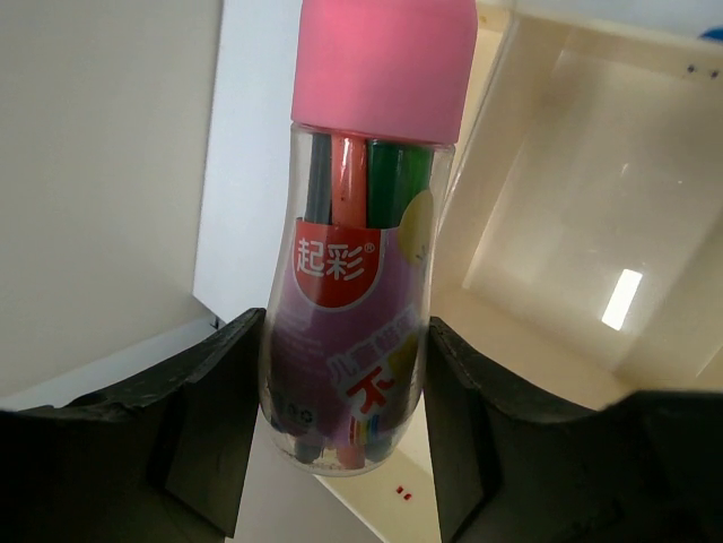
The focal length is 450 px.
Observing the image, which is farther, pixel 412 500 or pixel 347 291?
pixel 412 500

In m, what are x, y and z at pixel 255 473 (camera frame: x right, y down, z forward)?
(-0.098, 0.183, 0.409)

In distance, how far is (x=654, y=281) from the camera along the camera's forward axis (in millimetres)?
242

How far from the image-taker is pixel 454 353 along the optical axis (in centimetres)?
10.7

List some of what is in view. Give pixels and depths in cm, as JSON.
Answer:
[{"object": "pink cap", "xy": [384, 74], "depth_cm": 9.0}]

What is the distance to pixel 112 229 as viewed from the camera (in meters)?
0.423

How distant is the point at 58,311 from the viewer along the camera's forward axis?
0.417 meters

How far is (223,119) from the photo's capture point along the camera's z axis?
437mm

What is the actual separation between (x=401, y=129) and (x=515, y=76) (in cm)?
15.7

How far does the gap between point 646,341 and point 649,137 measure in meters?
0.112

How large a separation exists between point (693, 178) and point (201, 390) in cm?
25.1

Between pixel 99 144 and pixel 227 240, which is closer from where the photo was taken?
pixel 99 144

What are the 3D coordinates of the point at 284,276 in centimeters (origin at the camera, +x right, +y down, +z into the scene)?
(-2.0, 0.0, 11.2)

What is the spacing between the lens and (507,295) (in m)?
0.293

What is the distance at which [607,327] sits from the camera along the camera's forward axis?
0.261 meters

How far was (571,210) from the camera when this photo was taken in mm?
260

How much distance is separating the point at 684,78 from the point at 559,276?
11.8 centimetres

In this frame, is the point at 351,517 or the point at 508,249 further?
the point at 351,517
